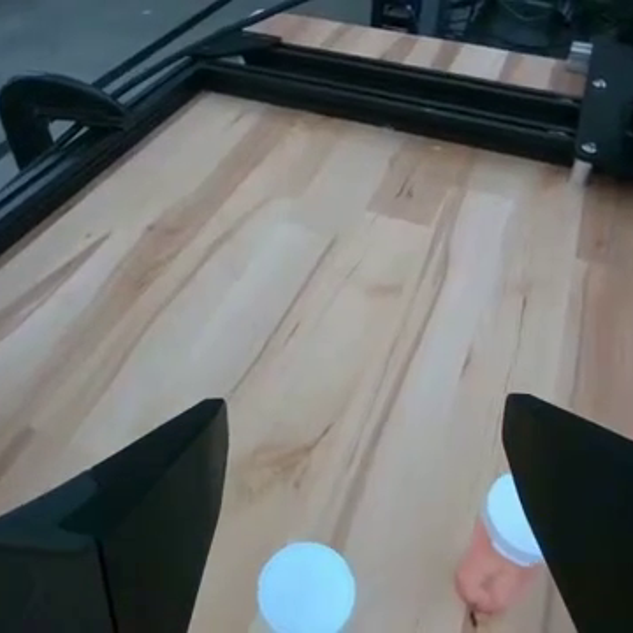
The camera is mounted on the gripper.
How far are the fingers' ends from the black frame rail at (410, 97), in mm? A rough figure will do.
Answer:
~411 mm
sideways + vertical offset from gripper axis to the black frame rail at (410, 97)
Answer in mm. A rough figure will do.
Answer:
right 70 mm, up 70 mm
